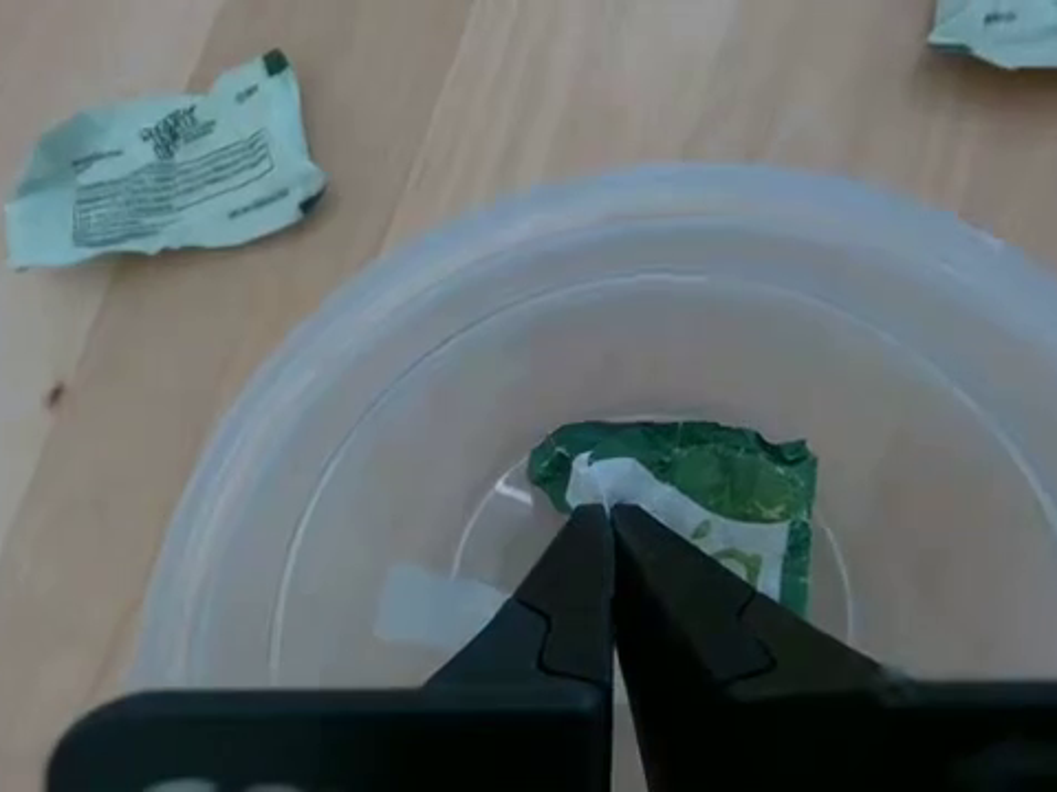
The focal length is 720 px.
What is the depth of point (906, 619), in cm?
11.4
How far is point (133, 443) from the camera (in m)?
0.126
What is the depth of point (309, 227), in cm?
12.8
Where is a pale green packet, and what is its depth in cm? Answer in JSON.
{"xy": [170, 172], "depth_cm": 12.8}
